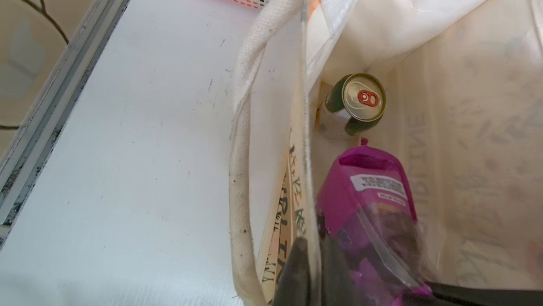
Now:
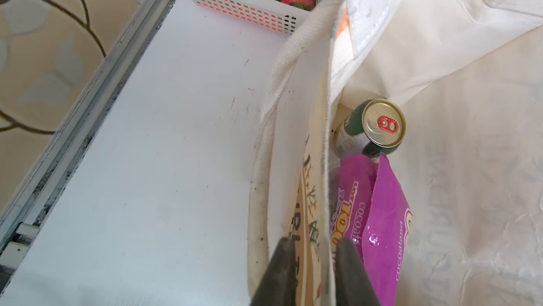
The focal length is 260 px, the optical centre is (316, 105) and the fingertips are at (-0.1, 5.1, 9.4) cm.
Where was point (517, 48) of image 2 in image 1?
[491, 7]
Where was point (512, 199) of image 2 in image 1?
[484, 163]
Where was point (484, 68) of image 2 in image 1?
[460, 31]
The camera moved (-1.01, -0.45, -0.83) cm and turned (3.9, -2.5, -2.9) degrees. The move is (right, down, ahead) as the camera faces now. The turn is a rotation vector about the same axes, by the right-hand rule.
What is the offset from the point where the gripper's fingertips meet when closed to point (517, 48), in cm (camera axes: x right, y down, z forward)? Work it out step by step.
Match in image 1: (491, 7)
Lens distortion: small, but non-square pixels can throw off triangulation
Depth by eye ~ 20.1 cm
Right of the camera ~ 15.6 cm
Down from the camera ~ -4.1 cm
Offset = (right, down, depth) - fingertips = (15.6, -4.1, 20.1) - (-0.1, 5.1, 9.4) = (15.7, -9.2, 10.7) cm
Between the fingers? no
